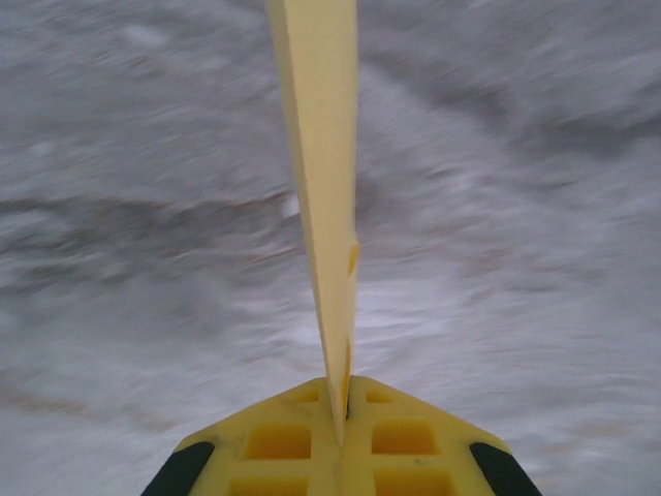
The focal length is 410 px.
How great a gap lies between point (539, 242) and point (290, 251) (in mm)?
197

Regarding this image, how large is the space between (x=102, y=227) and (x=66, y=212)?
0.026 metres

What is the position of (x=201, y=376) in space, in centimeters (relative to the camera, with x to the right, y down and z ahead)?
(-8.5, 8.1, 25.6)

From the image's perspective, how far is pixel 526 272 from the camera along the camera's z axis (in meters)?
0.312

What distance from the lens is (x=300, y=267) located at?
0.932 ft

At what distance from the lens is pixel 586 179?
0.342 m

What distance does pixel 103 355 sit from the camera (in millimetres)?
250

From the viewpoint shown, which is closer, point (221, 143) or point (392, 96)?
point (221, 143)

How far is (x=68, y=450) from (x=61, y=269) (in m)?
0.109

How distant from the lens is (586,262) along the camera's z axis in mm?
322

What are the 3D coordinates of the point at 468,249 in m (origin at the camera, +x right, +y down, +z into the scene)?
(0.101, 0.001, 0.309)

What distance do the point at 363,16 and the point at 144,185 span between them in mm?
232

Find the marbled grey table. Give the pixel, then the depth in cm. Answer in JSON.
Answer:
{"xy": [516, 269], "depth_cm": 31.1}

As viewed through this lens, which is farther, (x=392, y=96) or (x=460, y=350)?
(x=392, y=96)

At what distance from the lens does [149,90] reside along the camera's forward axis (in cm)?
29.9

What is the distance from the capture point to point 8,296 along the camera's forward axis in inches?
9.83

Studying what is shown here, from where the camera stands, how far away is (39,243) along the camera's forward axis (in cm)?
26.0

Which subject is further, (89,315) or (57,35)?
(57,35)
